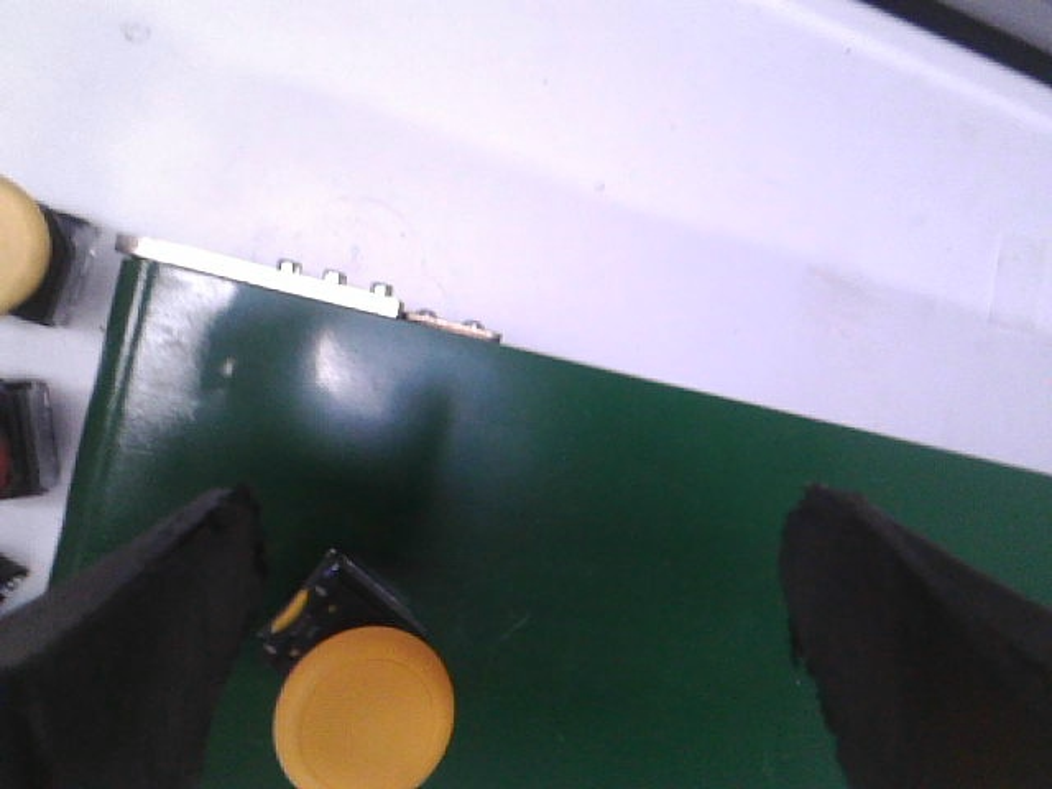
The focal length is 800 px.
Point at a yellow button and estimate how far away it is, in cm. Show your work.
Position in the image: (364, 715)
Endpoints: (276, 707), (452, 707)
Span in the image = 452 - 276 = 176 px
True span: about 3.7 cm
Depth = focal length * true span / span in the image = 800 * 3.7 / 176 = 16.8 cm
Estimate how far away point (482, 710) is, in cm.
25.4
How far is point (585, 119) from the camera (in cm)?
33.4
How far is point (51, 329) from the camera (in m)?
0.274
